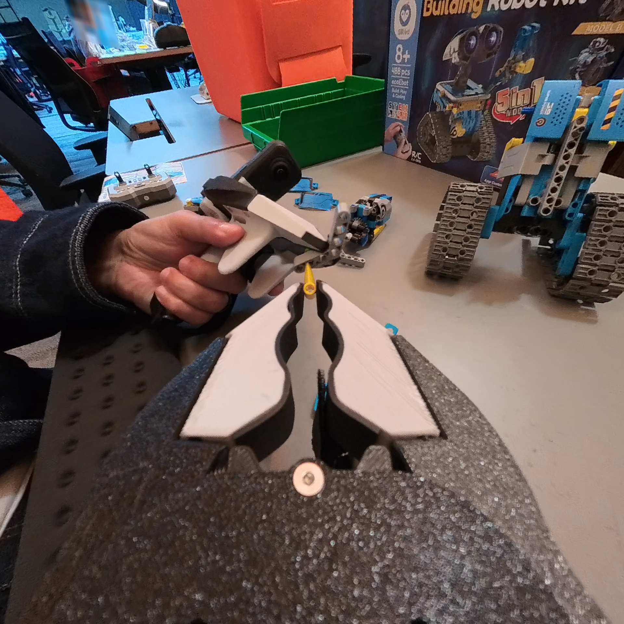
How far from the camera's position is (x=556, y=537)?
14.5 cm

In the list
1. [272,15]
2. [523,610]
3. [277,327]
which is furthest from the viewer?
[272,15]

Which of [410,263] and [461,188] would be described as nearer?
[461,188]

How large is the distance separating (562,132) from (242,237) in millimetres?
261

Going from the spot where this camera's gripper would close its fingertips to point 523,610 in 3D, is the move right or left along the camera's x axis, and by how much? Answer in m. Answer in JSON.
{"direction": "right", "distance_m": 0.031}

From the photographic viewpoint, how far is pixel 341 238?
146 millimetres

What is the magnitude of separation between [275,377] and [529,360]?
23.8 cm

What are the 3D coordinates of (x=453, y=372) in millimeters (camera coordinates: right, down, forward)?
(116, 50, 215)

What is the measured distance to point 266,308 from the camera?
111 mm

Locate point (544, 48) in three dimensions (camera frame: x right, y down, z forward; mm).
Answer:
(260, -294, 293)

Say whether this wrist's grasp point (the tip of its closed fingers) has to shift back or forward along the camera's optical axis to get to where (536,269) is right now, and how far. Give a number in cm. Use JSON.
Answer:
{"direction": "forward", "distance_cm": 13.7}

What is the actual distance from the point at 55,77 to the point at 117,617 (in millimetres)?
3459

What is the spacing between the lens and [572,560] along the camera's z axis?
0.455 feet

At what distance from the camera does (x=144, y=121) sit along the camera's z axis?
0.95m

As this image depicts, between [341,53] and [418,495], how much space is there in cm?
89.1

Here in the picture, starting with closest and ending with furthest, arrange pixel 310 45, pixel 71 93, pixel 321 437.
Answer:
pixel 321 437 < pixel 310 45 < pixel 71 93

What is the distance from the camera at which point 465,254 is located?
25.4cm

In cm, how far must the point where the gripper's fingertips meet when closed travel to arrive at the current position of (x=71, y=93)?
336.4

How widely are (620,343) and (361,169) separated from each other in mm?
449

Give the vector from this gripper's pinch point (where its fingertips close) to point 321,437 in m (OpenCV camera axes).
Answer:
(0.008, 0.106, 0.037)

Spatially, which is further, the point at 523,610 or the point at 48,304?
the point at 48,304

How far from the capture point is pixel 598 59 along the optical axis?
26.6 centimetres

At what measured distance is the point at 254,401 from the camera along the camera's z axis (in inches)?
2.81

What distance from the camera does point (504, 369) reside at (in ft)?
0.70

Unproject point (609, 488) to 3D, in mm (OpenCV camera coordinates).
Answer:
(179, 106, 157)

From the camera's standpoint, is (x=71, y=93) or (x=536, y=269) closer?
(x=536, y=269)
